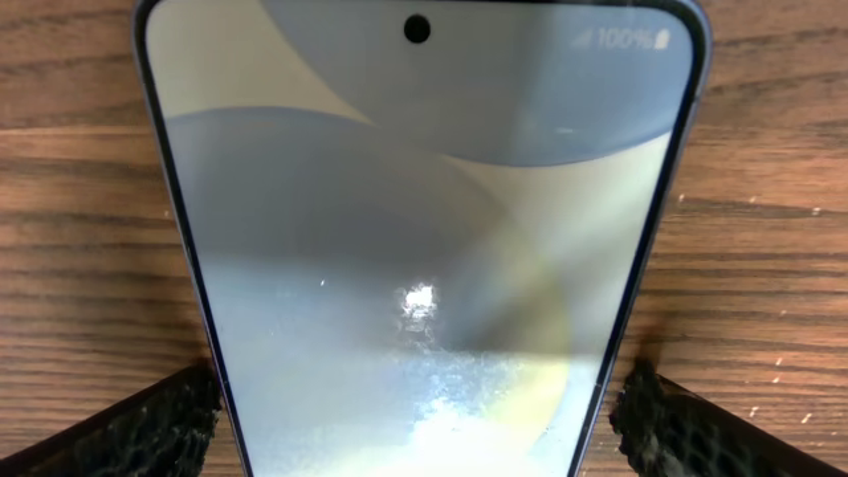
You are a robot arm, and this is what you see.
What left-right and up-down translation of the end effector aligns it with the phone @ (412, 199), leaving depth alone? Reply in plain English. 0.1 cm left and 4.8 cm up to line up with the phone.
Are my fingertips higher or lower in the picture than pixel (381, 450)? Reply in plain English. The fingertips are higher in the picture.
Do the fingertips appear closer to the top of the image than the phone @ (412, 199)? No.
